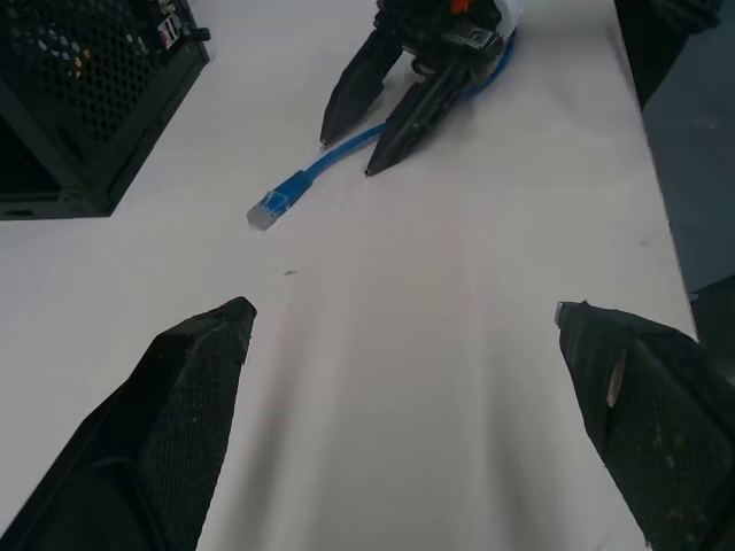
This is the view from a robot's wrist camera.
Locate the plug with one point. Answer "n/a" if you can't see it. <267, 209>
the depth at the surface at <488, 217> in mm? 219 mm.
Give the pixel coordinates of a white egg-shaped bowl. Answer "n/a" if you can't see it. n/a
